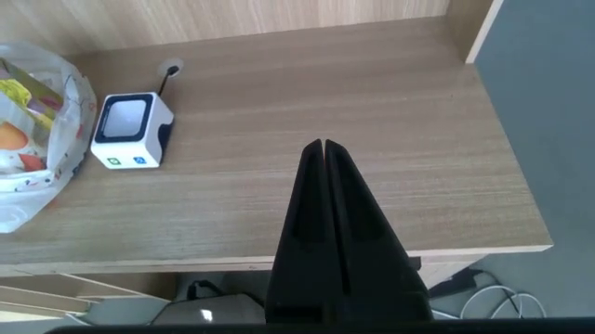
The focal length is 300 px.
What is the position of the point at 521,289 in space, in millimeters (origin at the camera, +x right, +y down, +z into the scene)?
(727, 408, 975)

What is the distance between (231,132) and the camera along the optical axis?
0.511 metres

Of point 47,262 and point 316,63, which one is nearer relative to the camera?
point 47,262

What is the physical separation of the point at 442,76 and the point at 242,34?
396mm

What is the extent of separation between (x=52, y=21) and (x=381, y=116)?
26.55 inches

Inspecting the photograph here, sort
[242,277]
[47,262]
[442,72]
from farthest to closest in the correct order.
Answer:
[242,277], [442,72], [47,262]

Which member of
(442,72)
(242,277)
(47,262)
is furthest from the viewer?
(242,277)

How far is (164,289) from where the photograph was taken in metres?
1.034

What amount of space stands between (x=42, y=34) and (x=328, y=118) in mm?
631

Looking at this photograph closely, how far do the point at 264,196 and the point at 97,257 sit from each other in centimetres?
24.3

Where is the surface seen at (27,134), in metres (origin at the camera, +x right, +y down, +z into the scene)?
(-0.411, -0.046, 0.462)

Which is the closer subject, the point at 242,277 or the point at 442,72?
the point at 442,72

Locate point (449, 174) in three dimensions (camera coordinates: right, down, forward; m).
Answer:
(0.221, 0.015, 0.438)

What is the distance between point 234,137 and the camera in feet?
1.650

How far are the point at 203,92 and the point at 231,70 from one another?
0.233ft

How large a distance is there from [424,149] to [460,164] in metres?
0.054

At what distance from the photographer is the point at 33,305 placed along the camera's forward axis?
0.905 m

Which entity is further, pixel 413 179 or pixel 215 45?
pixel 215 45

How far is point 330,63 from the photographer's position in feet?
1.904

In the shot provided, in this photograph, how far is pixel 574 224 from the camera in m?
1.059

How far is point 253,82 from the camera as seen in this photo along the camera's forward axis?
568 millimetres

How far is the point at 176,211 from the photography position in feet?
1.442

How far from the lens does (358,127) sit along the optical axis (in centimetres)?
49.5
